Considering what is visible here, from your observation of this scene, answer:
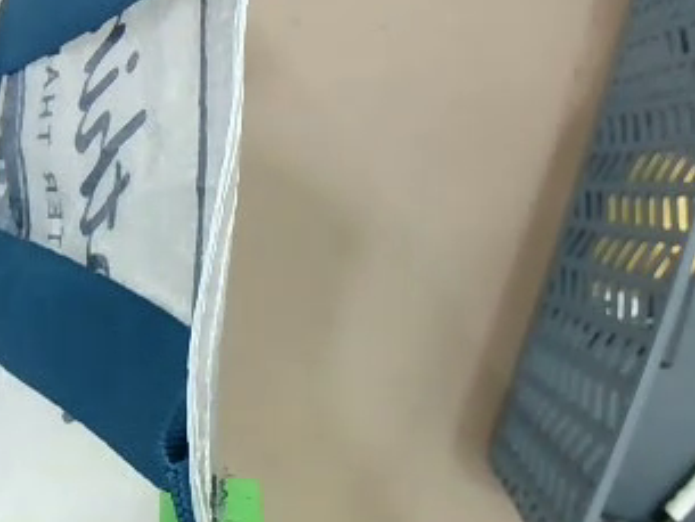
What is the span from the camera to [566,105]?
0.37 m

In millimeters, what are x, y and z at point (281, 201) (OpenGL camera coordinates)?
(-29, 26, -359)

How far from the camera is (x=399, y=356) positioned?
37.2 centimetres

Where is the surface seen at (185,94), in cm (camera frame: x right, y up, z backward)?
(-2.6, 2.8, -13.1)

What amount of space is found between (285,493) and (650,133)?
22.5 centimetres

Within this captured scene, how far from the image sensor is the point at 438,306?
0.37 meters

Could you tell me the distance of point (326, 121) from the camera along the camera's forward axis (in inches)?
14.13

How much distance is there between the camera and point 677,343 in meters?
0.38

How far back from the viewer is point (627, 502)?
385 mm

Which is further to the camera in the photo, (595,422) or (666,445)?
(666,445)

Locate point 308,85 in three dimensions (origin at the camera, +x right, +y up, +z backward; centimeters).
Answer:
(-1.6, 7.7, -35.6)

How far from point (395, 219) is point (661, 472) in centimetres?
18.7

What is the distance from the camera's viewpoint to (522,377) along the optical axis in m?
0.36

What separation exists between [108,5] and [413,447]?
278mm

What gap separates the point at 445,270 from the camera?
1.219ft

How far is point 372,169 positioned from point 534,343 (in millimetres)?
106

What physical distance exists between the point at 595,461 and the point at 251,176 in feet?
0.62

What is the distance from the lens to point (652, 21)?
1.070 feet

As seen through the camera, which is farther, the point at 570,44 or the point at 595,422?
the point at 570,44

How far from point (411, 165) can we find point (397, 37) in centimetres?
5.8
